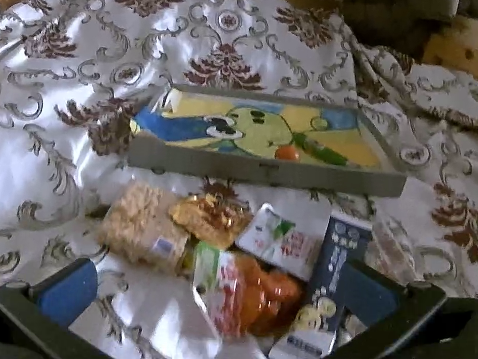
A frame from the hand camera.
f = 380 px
Q: To push the rice-crisp bar aside, should the gripper travel along the left or right part of the frame? Format: JSON
A: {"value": "left"}
Q: Which way must the camera pan, left or right, for the rice-crisp bar to arrive at the middle of the frame? Format: JSON
A: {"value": "left"}
